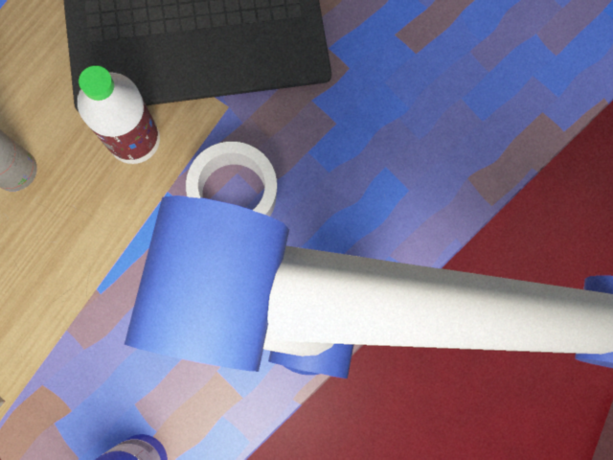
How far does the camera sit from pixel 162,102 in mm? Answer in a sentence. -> Pixel 162,102 sits about 780 mm away.
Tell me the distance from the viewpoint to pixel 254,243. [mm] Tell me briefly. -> Maybe 343 mm.
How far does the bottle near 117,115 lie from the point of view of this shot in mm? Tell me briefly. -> Approximately 643 mm.
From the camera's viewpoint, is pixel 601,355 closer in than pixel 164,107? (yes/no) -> yes
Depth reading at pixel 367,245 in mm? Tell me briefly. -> 771 mm or so.
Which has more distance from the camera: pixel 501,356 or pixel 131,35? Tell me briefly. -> Farther: pixel 501,356
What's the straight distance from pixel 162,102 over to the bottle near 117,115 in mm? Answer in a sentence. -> I get 144 mm.
